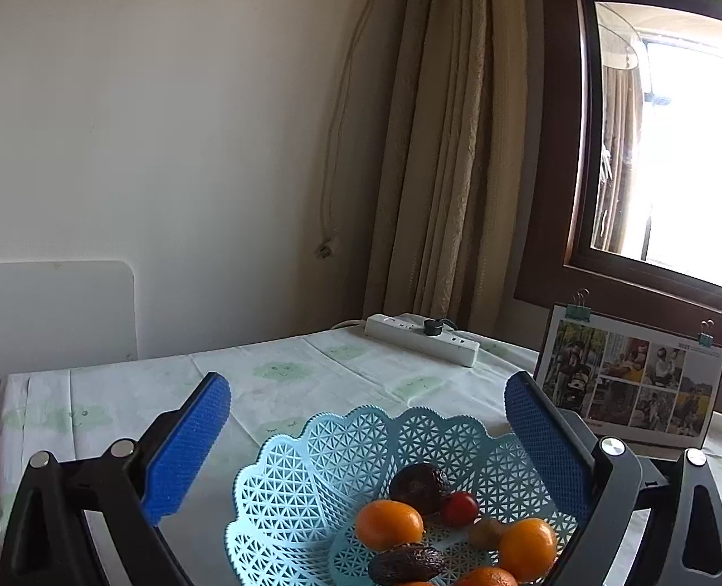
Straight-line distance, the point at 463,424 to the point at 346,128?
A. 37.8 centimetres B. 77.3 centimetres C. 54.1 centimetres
B
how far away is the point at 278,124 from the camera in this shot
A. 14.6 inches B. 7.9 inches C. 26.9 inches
C
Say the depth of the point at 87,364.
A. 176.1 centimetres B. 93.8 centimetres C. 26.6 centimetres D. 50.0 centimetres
D
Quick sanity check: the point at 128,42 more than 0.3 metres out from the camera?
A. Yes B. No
A
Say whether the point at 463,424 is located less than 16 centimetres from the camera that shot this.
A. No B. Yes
A
